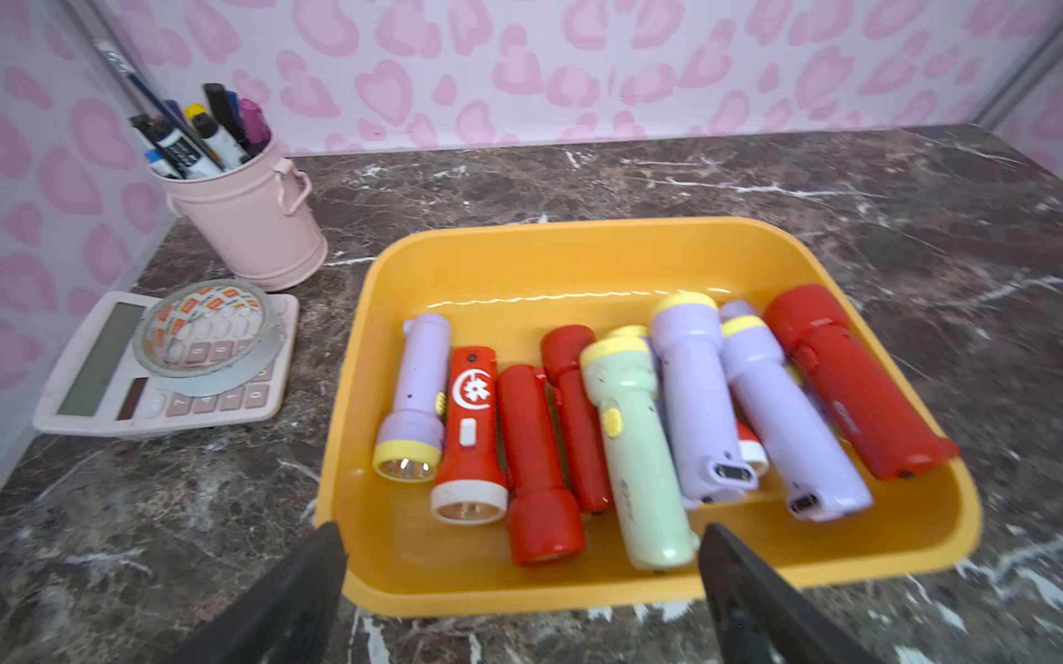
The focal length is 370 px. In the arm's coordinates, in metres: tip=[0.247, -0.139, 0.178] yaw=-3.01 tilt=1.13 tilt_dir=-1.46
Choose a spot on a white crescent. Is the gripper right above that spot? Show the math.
White crescent: pixel (467, 374)
Where the gripper would land: (513, 584)
Gap right in the picture: about -0.035 m
Gap up in the picture: about 0.127 m
Picture right, in the arm's axes = (cos(yaw), sin(yaw)) = (cos(-3.01), sin(-3.01)) = (-0.991, -0.131)
Picture up, in the arm's axes = (-sin(yaw), cos(yaw)) = (0.131, -0.991)
Move = gap right * picture right + gap up * picture up = -0.035 * (-0.991, -0.131) + 0.127 * (0.131, -0.991) = (0.051, -0.121) m
New position = tip + move = (0.247, -0.139) + (0.051, -0.121) = (0.298, -0.260) m
Distance to move = sqrt(0.051^2 + (-0.121)^2) = 0.131 m
Lined up (within 0.02 m)? 0.131 >= 0.02, so no
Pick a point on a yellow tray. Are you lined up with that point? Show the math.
Yellow tray: pixel (515, 282)
Where the gripper would land: (513, 584)
Gap right in the picture: about 0.002 m
Gap up in the picture: about 0.226 m
Picture right, in the arm's axes = (cos(yaw), sin(yaw)) = (cos(-3.01), sin(-3.01)) = (-0.991, -0.131)
Picture up, in the arm's axes = (-sin(yaw), cos(yaw)) = (0.131, -0.991)
Move = gap right * picture right + gap up * picture up = 0.002 * (-0.991, -0.131) + 0.226 * (0.131, -0.991) = (0.028, -0.224) m
New position = tip + move = (0.247, -0.139) + (0.028, -0.224) = (0.275, -0.363) m
Distance to move = sqrt(0.028^2 + (-0.224)^2) = 0.226 m
Lined up (within 0.02 m)? 0.226 >= 0.02, so no
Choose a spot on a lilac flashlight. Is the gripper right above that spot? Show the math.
Lilac flashlight: pixel (407, 452)
Where the gripper would land: (513, 584)
Gap right in the picture: about -0.066 m
Gap up in the picture: about 0.068 m
Picture right, in the arm's axes = (cos(yaw), sin(yaw)) = (cos(-3.01), sin(-3.01)) = (-0.991, -0.131)
Picture up, in the arm's axes = (-sin(yaw), cos(yaw)) = (0.131, -0.991)
Move = gap right * picture right + gap up * picture up = -0.066 * (-0.991, -0.131) + 0.068 * (0.131, -0.991) = (0.074, -0.059) m
New position = tip + move = (0.247, -0.139) + (0.074, -0.059) = (0.321, -0.198) m
Distance to move = sqrt(0.074^2 + (-0.059)^2) = 0.095 m
Lined up (within 0.02 m)? 0.095 >= 0.02, so no
